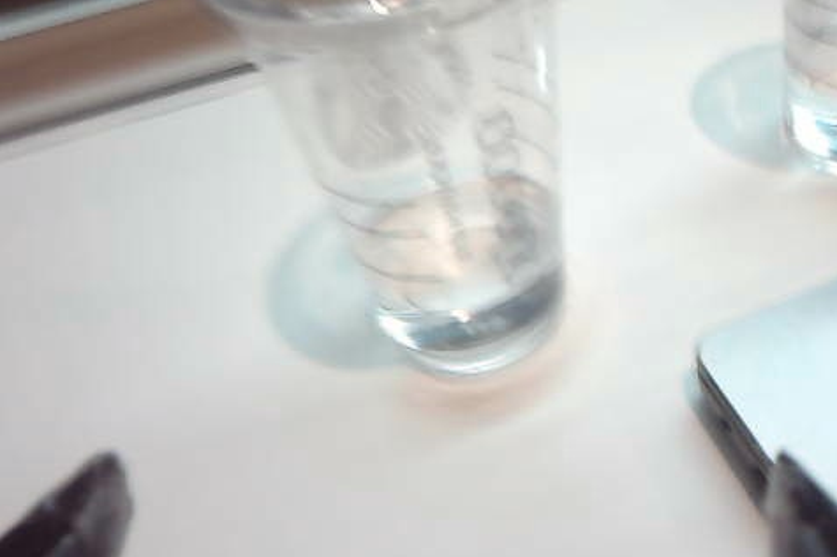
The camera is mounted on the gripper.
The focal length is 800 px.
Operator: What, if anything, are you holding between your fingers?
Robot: I'm not holding anything; there is nothing between my fingertips.
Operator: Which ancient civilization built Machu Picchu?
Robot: The Inca
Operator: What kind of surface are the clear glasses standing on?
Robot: A white tabletop
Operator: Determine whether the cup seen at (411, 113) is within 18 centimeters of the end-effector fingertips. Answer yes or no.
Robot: yes
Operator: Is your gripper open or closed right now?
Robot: Open
